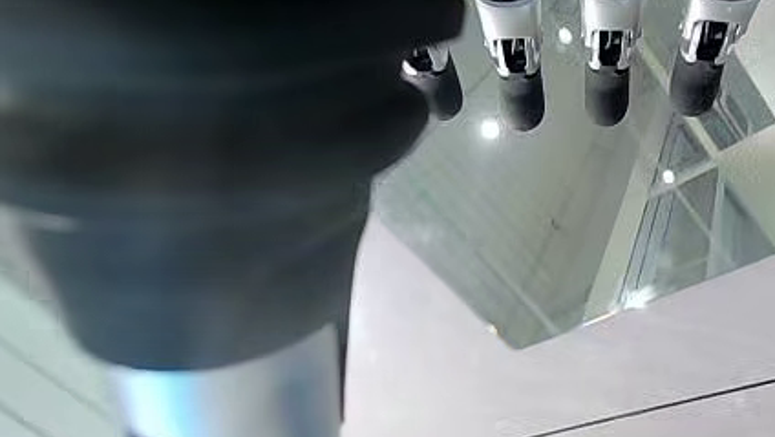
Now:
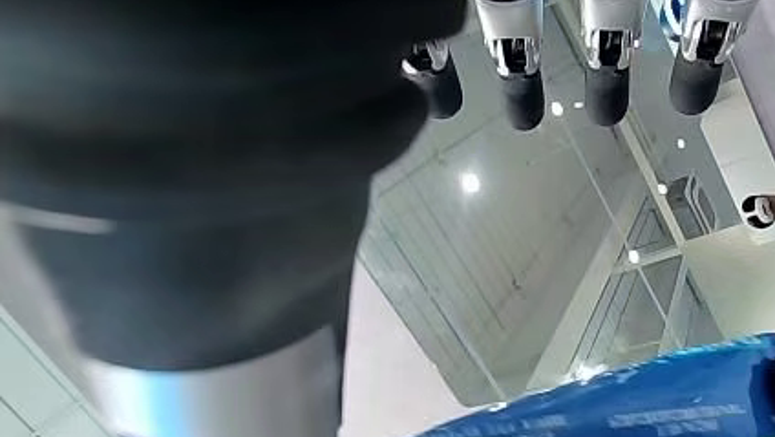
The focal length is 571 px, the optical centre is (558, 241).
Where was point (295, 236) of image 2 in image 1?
on the gripper
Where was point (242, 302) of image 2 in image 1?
on the gripper
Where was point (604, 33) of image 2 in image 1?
on the gripper
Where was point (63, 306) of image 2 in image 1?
on the gripper
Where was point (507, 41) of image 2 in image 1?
on the gripper
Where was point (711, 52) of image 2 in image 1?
on the gripper
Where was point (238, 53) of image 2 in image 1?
on the gripper
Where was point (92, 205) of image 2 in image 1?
on the gripper
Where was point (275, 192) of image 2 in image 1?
on the gripper
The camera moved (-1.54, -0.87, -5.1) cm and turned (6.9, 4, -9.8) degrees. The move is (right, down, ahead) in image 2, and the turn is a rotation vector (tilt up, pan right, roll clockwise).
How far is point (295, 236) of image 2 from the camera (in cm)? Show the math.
Same point in image 1: it moves with the camera, so can't triangulate
Depth ≈ 6.2 cm
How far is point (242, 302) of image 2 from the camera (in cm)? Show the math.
Same point in image 1: it moves with the camera, so can't triangulate
Depth ≈ 6.1 cm
